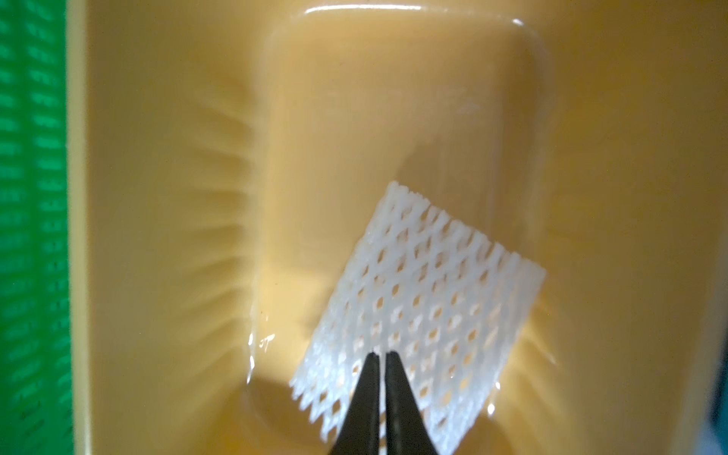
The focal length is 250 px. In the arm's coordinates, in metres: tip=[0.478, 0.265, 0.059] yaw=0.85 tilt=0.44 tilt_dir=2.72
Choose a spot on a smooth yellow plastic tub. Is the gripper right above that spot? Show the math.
Smooth yellow plastic tub: at (251, 114)
Going straight down, the gripper lands at: (384, 333)
Gap right in the picture ≈ -0.065 m
Gap up in the picture ≈ 0.096 m
Picture right, in the arm's axes = (cos(yaw), sin(yaw)) = (cos(0.85), sin(0.85)) = (0.660, 0.751)
Picture up, in the arm's axes = (-sin(yaw), cos(yaw)) = (-0.751, 0.660)
Move = gap right × picture right + gap up × picture up = -0.065 × (0.660, 0.751) + 0.096 × (-0.751, 0.660) = (-0.115, 0.015) m
Goal = tip + move = (0.478, 0.265) + (-0.115, 0.015) = (0.363, 0.280) m
Distance to move = √((-0.115)² + 0.015²) = 0.116 m
Lined up (within 0.02 m)? 0.116 ≥ 0.02, so no
